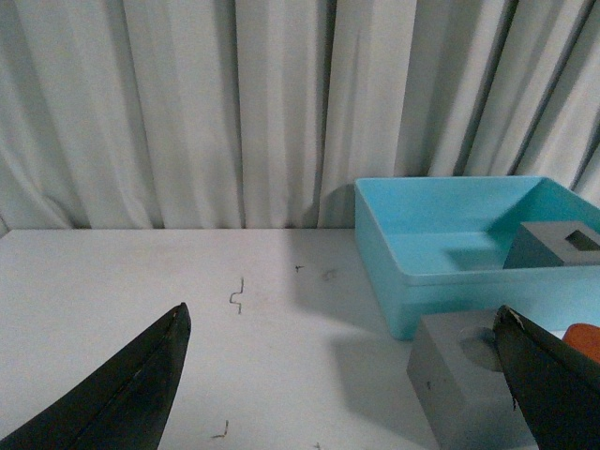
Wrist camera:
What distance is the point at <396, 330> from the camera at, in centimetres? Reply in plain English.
The point at <396, 330> lies at roughly 41.4 centimetres from the camera.

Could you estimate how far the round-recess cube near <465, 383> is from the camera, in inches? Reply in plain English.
The round-recess cube near <465, 383> appears at a camera distance of 11.1 inches.

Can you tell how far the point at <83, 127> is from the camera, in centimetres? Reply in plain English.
The z-distance from the camera to the point at <83, 127> is 49.4 centimetres.

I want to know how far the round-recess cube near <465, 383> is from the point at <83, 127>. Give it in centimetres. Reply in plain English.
The direct distance between the round-recess cube near <465, 383> and the point at <83, 127> works out to 52.9 centimetres.

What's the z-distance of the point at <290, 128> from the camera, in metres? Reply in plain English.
The z-distance from the camera to the point at <290, 128> is 0.521 metres.

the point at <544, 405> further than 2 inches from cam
yes

